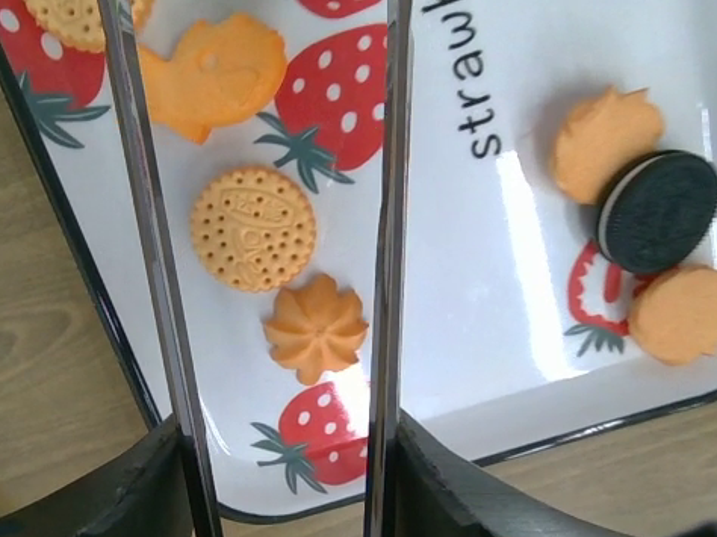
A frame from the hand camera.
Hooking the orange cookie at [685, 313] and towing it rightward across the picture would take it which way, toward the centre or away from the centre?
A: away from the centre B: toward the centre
A

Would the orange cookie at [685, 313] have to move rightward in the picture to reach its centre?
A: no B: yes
A

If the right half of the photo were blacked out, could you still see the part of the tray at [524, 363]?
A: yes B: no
B

